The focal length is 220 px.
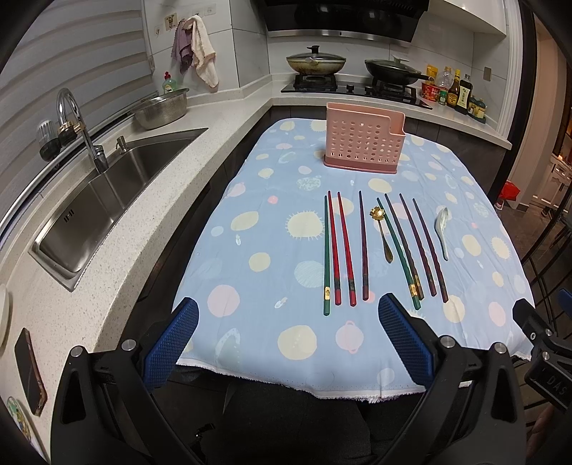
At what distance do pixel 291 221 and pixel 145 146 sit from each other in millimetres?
636

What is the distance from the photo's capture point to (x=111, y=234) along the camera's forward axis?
0.972ft

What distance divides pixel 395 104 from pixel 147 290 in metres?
1.085

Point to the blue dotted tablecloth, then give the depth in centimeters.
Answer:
[265, 229], 37.3 centimeters

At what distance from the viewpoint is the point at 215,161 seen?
1.537 ft

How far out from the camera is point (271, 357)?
23.2cm

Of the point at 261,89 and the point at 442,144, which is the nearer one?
the point at 442,144

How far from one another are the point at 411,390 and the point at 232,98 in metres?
1.118

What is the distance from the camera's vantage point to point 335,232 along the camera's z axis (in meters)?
0.362

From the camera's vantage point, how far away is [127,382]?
0.143 feet

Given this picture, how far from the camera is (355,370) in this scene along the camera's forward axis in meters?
0.213

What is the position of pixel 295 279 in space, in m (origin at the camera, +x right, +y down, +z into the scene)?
(0.012, 0.067, 0.306)

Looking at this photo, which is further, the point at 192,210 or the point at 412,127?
the point at 412,127

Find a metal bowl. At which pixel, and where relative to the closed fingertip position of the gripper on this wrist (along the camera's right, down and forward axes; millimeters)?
(161,107), offset (-488, -520, 526)

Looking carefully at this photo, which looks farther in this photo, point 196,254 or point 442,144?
point 442,144

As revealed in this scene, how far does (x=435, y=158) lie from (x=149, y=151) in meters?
0.961

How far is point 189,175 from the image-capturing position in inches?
15.88

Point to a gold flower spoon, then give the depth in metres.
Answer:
(383,234), 0.355 metres

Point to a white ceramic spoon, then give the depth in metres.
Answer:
(442, 229), 0.353 metres

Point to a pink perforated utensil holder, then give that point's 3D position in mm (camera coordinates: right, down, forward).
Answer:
[363,143], at (172, -198, 442)

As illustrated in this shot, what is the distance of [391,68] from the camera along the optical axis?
2.528 ft

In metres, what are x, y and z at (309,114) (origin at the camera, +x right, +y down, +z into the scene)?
(0.102, -0.520, 0.877)

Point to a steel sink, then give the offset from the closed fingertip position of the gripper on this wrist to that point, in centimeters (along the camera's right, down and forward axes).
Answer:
(107, 193), offset (-62.4, -16.9, 44.3)
